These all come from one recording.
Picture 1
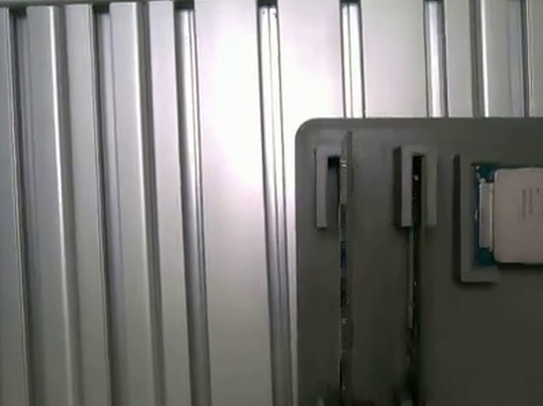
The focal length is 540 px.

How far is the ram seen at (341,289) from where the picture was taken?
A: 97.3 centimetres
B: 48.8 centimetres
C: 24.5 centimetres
C: 24.5 centimetres
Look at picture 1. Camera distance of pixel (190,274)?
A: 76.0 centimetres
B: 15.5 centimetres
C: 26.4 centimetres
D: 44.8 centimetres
C: 26.4 centimetres
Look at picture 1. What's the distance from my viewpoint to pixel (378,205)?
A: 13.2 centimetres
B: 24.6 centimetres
B: 24.6 centimetres
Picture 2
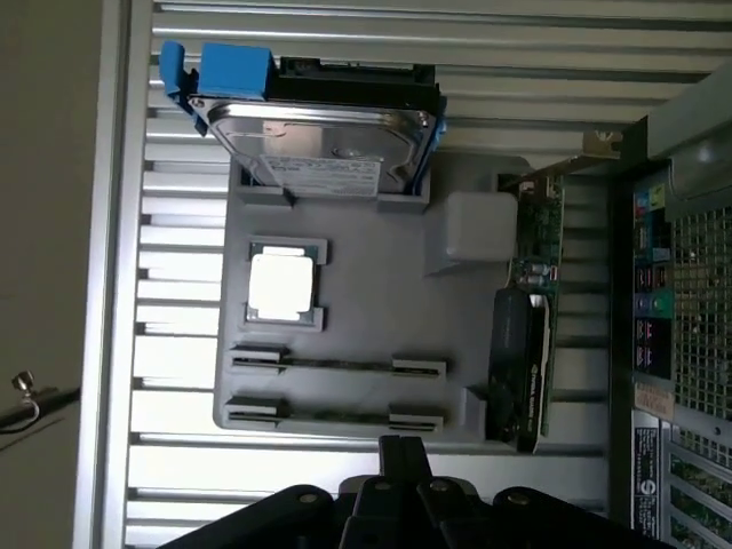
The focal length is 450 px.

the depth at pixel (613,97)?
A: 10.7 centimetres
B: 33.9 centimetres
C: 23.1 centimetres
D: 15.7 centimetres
B: 33.9 centimetres
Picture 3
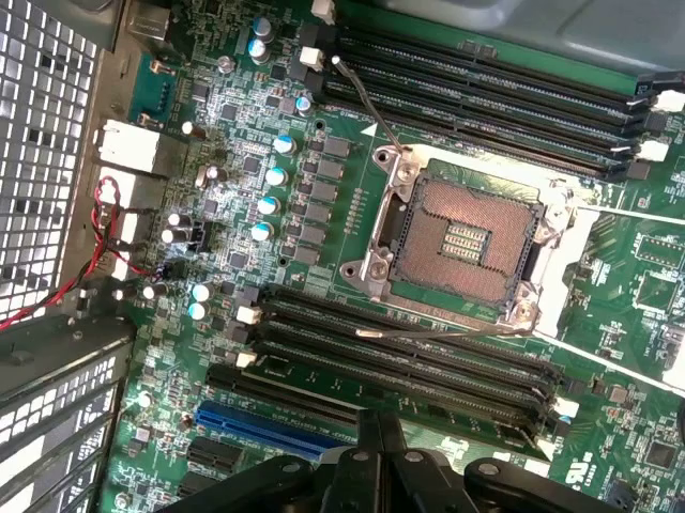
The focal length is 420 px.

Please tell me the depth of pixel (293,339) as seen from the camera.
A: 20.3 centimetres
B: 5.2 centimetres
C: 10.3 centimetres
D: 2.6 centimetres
A: 20.3 centimetres
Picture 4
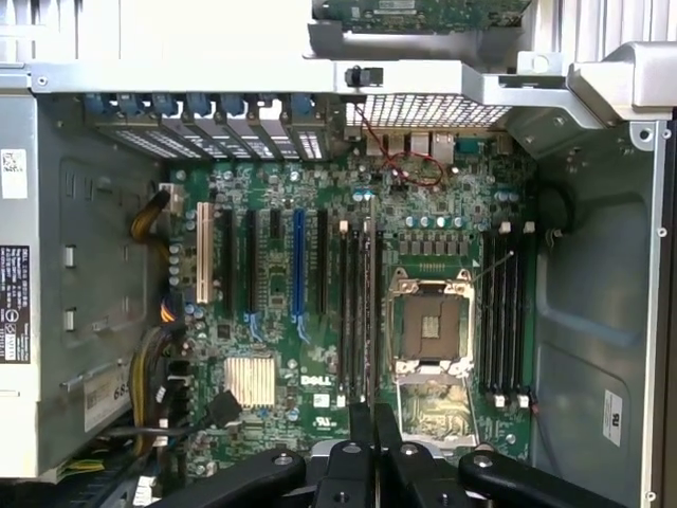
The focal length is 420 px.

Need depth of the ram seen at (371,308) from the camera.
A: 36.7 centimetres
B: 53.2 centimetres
A: 36.7 centimetres
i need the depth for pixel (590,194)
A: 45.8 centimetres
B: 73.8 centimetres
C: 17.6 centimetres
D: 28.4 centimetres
D: 28.4 centimetres
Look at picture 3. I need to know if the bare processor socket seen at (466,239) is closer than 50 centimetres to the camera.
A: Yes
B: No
A: Yes
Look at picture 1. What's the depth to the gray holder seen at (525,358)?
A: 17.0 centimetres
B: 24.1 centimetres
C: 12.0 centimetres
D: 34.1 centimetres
B: 24.1 centimetres
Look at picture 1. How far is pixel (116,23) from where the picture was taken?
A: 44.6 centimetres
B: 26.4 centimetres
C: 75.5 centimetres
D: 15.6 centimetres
B: 26.4 centimetres
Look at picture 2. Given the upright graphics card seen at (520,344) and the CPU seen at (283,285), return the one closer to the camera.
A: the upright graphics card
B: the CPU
A: the upright graphics card
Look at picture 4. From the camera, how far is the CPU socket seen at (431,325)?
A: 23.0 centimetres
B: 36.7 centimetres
B: 36.7 centimetres
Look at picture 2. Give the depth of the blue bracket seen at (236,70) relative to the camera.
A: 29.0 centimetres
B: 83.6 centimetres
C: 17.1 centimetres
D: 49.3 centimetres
C: 17.1 centimetres
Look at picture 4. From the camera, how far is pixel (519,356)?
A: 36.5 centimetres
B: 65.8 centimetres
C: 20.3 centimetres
A: 36.5 centimetres
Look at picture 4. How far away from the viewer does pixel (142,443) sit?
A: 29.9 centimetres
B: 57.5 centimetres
A: 29.9 centimetres
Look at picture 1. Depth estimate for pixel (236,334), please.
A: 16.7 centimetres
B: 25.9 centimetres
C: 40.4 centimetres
B: 25.9 centimetres
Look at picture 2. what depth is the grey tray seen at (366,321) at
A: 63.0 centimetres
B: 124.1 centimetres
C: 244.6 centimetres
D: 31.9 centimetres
D: 31.9 centimetres
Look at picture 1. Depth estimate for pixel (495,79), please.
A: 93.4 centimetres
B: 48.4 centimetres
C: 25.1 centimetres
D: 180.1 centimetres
C: 25.1 centimetres
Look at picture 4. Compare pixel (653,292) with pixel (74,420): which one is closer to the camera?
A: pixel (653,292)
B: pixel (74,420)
A: pixel (653,292)
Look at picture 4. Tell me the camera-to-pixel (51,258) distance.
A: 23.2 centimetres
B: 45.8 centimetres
A: 23.2 centimetres
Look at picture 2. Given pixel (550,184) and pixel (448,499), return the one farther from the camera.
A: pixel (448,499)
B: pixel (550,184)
B: pixel (550,184)
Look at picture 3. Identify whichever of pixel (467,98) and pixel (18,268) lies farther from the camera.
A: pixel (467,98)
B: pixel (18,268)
A: pixel (467,98)
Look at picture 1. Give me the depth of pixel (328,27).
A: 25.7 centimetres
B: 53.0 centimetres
A: 25.7 centimetres
